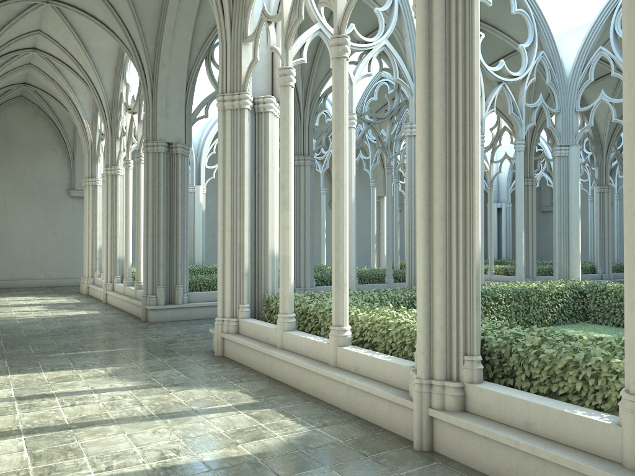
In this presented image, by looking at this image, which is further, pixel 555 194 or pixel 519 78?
pixel 555 194

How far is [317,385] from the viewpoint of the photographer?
614 centimetres

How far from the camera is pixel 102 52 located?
605 inches

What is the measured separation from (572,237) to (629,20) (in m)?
10.4

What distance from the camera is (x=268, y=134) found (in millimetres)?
8672

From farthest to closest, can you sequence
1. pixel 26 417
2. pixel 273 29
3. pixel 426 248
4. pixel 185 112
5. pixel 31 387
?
pixel 185 112
pixel 273 29
pixel 31 387
pixel 26 417
pixel 426 248

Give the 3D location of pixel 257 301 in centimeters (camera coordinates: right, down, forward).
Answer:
(-96, 101, 872)

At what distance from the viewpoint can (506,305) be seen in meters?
10.6

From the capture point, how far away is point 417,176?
15.3 feet

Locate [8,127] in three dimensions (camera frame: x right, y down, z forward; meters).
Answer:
(-12.43, -4.46, 22.16)

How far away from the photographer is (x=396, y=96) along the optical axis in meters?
16.6

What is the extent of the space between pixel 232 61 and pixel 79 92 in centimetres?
1227

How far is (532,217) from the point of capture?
63.2 ft

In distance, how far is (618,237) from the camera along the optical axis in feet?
82.9

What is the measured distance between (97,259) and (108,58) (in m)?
7.06

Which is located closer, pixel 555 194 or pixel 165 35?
pixel 165 35

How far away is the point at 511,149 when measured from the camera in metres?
31.9

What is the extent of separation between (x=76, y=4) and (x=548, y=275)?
58.4ft

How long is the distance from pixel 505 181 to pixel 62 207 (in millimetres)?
22751

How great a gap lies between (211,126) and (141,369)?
1622 centimetres

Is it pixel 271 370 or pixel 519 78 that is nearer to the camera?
pixel 271 370

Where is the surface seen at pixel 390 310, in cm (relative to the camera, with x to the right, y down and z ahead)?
(94, 92, 702)

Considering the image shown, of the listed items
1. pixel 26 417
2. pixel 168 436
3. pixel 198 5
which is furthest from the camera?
pixel 198 5
